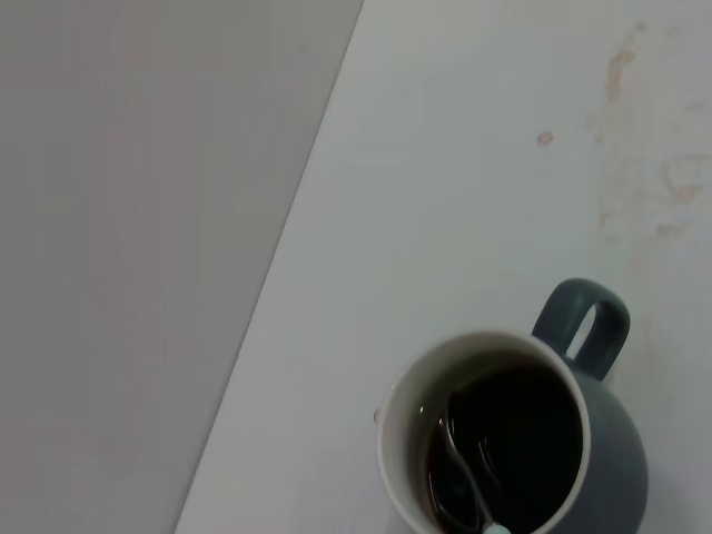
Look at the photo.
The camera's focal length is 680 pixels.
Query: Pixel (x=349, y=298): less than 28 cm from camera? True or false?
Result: False
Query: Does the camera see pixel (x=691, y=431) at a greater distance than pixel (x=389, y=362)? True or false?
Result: False
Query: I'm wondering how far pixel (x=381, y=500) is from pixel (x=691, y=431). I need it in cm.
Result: 14.9 cm
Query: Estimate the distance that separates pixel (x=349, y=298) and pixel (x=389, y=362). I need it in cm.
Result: 5.2 cm
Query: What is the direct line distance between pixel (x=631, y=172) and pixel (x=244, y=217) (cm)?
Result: 22.7 cm
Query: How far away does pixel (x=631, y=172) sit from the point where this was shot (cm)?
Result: 34.8 cm
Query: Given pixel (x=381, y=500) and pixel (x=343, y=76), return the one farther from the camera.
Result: Pixel (x=343, y=76)
